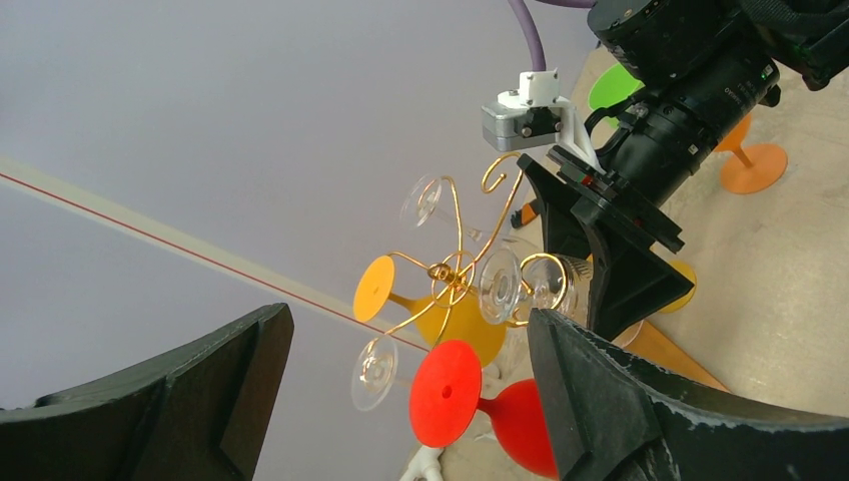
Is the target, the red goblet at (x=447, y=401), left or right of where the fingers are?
right
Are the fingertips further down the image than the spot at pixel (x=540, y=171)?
yes
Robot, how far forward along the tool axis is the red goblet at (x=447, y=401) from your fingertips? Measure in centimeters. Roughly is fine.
~4 cm
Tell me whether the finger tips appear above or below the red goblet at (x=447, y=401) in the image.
above
